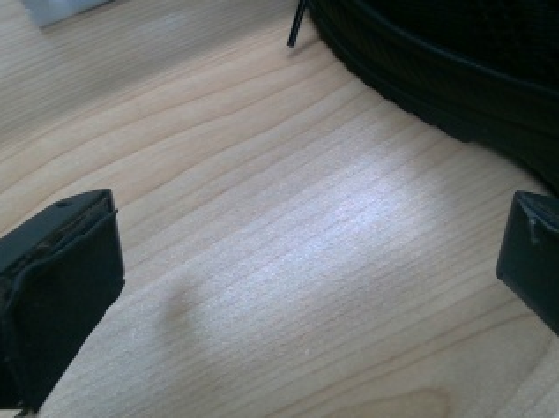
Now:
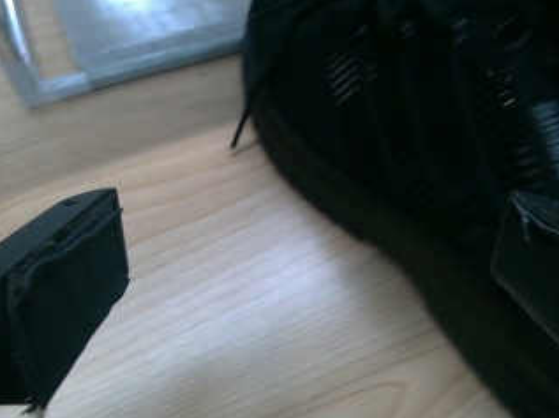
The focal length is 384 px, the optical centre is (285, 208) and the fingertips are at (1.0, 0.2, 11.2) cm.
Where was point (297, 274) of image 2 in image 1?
[394, 188]
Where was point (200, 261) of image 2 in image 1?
[271, 182]
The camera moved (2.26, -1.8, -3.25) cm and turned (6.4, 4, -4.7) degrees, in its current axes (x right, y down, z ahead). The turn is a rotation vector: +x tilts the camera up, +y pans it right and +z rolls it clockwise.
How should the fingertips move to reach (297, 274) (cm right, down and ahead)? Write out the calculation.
Match in image 1: (394, 188)
Lens distortion: small
With the camera's turn undone = (394, 188) rotated by (-6.4, -4, 4.7) degrees = (365, 239)
Parallax in x = 365 - 297 = 68 px
Pixels from centre = 365 - 285 = 80 px
Depth = (focal length * move right - pixels from centre * move ahead) / parallax = (384 * 2.26 - 80 * (-3.25)) / 68 = (867.84 - (-260)) / 68 = 1127.84 / 68 = 16.6 cm
Right of the camera = (x - centre x) * depth / focal length = (297 - 285) * 16.6 / 384 = 0.5 cm
Down from the camera = (y - centre y) * depth / focal length = (274 - 208) * 16.6 / 384 = 2.9 cm
Offset = (right, down, depth) - fingertips = (0.5, 2.9, 16.6) - (1.0, 0.2, 11.2) = (-0.5, 2.7, 5.4) cm
If I closed now, would that point be between the fingertips? no
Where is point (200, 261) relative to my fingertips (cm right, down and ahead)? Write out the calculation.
Match in image 1: (271, 182)
Lens distortion: small
With the camera's turn undone = (271, 182) rotated by (-6.4, -4, 4.7) degrees = (245, 223)
Parallax in x = 245 - 200 = 45 px
Pixels from centre = 245 - 285 = -40 px
Depth = (focal length * move right - pixels from centre * move ahead) / parallax = (384 * 2.26 - (-40) * (-3.25)) / 45 = (867.84 - 130) / 45 = 737.84 / 45 = 16.4 cm
Right of the camera = (x - centre x) * depth / focal length = (200 - 285) * 16.4 / 384 = -3.6 cm
Down from the camera = (y - centre y) * depth / focal length = (261 - 208) * 16.4 / 384 = 2.3 cm
Offset = (right, down, depth) - fingertips = (-3.6, 2.3, 16.4) - (1.0, 0.2, 11.2) = (-4.6, 2.1, 5.2) cm
If I closed now, would that point be between the fingertips? no
